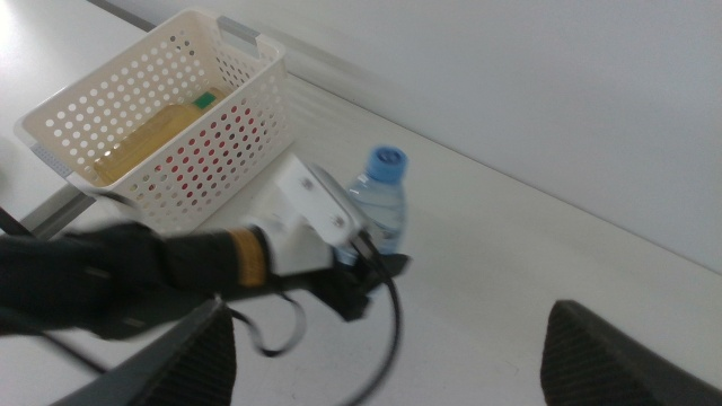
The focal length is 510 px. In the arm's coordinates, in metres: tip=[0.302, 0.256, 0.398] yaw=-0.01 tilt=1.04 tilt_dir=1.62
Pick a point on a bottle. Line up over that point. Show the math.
Bottle: pixel (377, 195)
Spot straight below the gripper: below the image
Error right in the image ~ -0.014 m
Error up in the image ~ 0.215 m
Image right, in the arm's axes = (cos(yaw), sin(yaw)) = (cos(-0.01), sin(-0.01)) = (1.000, -0.010)
Image up, in the arm's axes = (-sin(yaw), cos(yaw)) = (0.010, 1.000)
Move = error right * image right + error up * image up = -0.014 * (1.000, -0.010) + 0.215 * (0.010, 1.000) = (-0.012, 0.215) m
New position = tip + move = (0.302, 0.256) + (-0.012, 0.215) = (0.290, 0.471) m
Length of the move = sqrt((-0.012)**2 + 0.215**2) = 0.215 m
Lined up already (within 0.02 m)? 0.215 >= 0.02, so no
